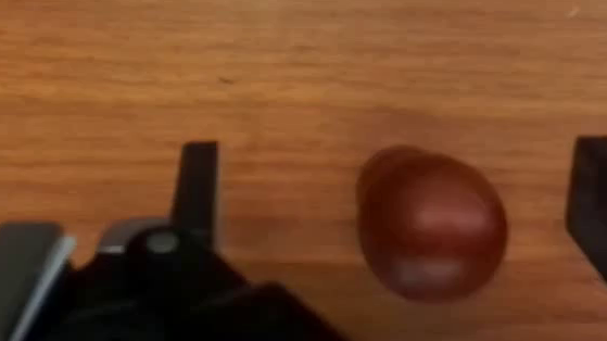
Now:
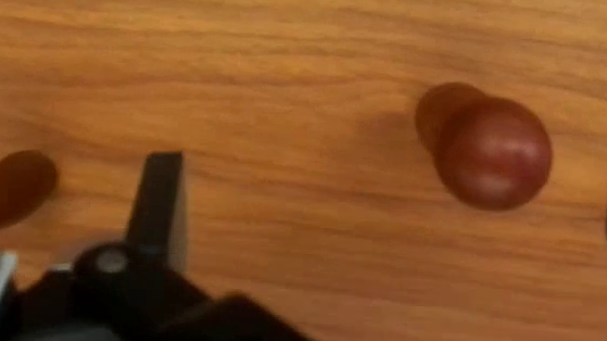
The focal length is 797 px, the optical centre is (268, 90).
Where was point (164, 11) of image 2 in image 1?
hidden
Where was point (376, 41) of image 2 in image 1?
out of view
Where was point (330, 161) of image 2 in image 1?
out of view
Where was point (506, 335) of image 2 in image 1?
out of view
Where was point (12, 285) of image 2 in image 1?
on the gripper
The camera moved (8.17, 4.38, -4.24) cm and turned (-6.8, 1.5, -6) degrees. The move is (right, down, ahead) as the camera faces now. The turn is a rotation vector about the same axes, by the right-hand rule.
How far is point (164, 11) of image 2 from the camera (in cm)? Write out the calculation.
Match in image 1: hidden, so can't triangulate
Depth by eye ≈ 25.1 cm
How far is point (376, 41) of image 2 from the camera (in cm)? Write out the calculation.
Match in image 1: out of view, so can't triangulate
Depth by eye ≈ 24.7 cm
